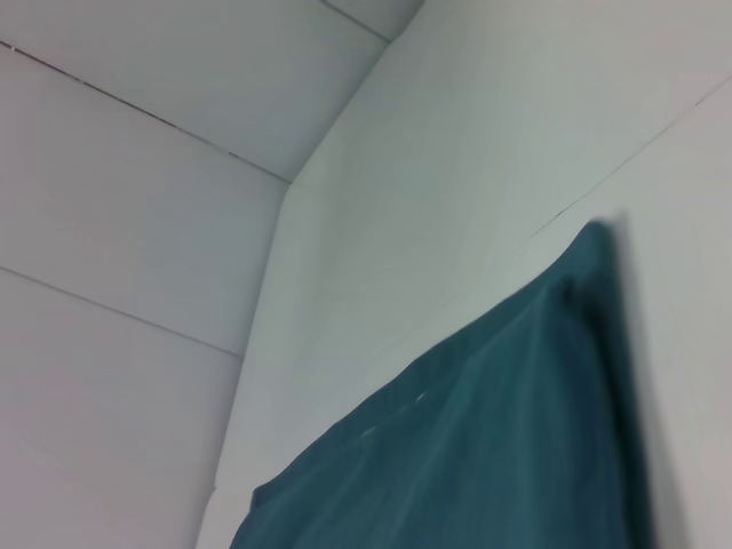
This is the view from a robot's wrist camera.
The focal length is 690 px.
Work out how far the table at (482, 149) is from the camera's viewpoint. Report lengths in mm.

622mm.

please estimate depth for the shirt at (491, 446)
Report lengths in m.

0.429m.

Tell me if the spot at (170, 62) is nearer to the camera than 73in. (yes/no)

Yes.

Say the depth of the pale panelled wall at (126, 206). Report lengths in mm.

1154mm.

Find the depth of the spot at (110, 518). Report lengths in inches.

36.5in.

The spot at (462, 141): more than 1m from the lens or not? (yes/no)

No.

